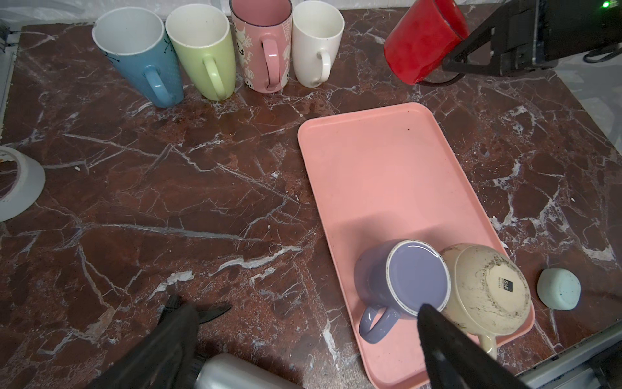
1. Would rotating the camera to the right push the red mug at x=428, y=31 further from the centre of view?
no
2. Looking from the camera, where would a wedge on the red mug at x=428, y=31 stop it from drifting sideways into the white mug at x=318, y=19, right or left?
left
3. Cutting away the image from the bottom up, is the lavender mug at x=400, y=270 gone before the white mug at x=318, y=19?
yes
